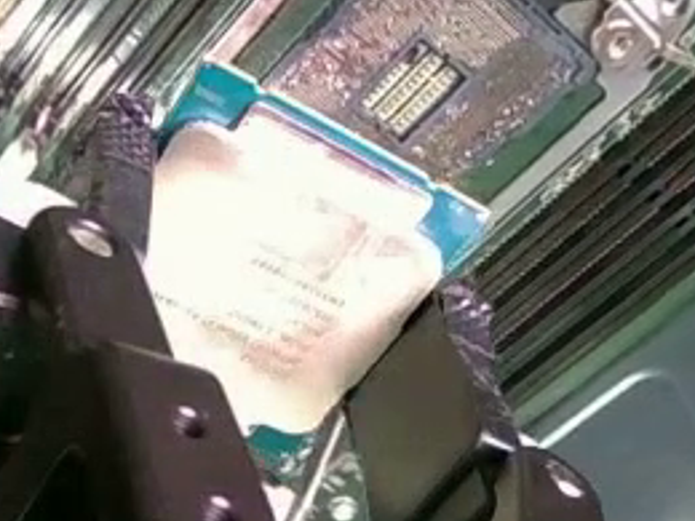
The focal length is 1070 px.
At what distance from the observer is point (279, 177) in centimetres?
13.9

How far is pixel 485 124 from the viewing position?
0.24 m

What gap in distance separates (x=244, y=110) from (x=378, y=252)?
0.03 metres

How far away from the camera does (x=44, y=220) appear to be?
108 millimetres

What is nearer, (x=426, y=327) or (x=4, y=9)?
(x=426, y=327)

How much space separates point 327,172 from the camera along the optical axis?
0.461 ft

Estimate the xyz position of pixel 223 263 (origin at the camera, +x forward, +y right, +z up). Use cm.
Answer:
(14.4, -1.7, 0.0)

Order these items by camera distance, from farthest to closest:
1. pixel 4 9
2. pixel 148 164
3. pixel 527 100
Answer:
pixel 527 100 > pixel 4 9 > pixel 148 164

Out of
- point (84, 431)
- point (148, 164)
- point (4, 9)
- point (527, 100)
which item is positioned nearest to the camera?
point (84, 431)

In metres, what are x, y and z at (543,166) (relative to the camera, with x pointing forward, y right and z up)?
(0.244, 0.042, 0.020)

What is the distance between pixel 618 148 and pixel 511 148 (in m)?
0.02

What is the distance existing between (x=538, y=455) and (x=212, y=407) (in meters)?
0.05

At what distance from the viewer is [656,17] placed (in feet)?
0.75

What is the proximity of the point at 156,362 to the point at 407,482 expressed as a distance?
5.7 centimetres

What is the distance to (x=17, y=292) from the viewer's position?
0.334 feet

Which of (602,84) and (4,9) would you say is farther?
(602,84)

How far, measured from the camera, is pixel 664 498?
241mm

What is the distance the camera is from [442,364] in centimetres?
14.3

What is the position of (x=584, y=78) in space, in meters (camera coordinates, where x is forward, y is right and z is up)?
(0.232, 0.048, 0.037)

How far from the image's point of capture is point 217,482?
80 millimetres

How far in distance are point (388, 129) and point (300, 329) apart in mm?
91
